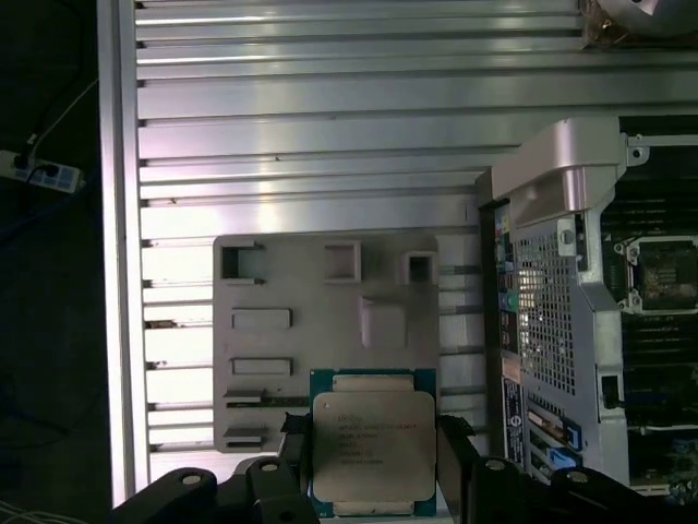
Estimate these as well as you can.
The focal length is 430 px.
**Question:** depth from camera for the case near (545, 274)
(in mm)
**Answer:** About 318 mm.

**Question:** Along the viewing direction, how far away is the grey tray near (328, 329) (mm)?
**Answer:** About 417 mm.

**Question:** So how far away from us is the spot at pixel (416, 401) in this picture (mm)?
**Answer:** About 152 mm.

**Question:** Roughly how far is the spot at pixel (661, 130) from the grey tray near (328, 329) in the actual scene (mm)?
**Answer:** About 298 mm.

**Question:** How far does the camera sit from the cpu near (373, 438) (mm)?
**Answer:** About 149 mm.

